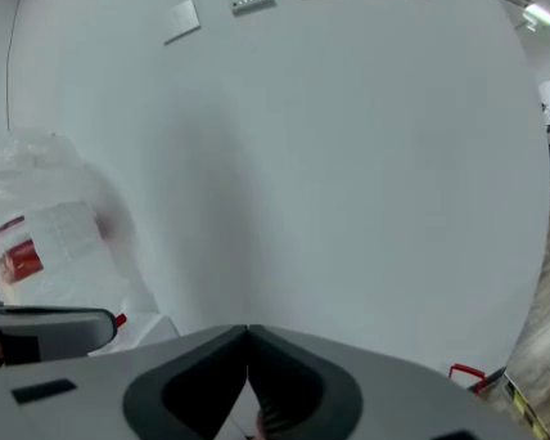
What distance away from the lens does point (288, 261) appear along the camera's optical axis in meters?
0.388

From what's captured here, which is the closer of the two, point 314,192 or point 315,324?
point 314,192

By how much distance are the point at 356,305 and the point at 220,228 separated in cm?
34.5

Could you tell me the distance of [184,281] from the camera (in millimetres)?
406

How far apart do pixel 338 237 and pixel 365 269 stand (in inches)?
3.77

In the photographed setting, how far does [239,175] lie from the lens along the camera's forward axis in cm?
35.3

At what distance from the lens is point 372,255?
381 millimetres

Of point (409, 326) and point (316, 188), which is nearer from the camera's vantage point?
point (316, 188)

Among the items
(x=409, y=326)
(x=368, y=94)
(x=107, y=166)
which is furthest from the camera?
(x=409, y=326)

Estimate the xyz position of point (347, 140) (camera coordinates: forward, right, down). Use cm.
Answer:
(33.6, 13.3, -14.2)

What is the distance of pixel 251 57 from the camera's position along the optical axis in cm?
30.3

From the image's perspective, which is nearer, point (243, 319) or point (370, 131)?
point (370, 131)

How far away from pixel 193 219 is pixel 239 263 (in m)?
0.133

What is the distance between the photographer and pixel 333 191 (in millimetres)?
356

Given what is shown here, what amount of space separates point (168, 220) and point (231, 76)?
31.7 centimetres

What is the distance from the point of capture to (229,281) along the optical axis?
402 millimetres

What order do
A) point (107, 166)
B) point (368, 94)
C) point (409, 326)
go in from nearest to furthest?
point (368, 94) < point (107, 166) < point (409, 326)

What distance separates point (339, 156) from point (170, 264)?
423mm

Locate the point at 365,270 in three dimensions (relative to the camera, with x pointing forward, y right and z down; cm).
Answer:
(38.8, 19.2, 10.4)

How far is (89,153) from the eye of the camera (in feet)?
1.117

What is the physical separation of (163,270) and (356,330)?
19.19 inches

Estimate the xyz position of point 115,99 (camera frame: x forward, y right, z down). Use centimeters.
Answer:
(31.4, -35.3, -28.6)

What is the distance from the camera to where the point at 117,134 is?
0.333 meters
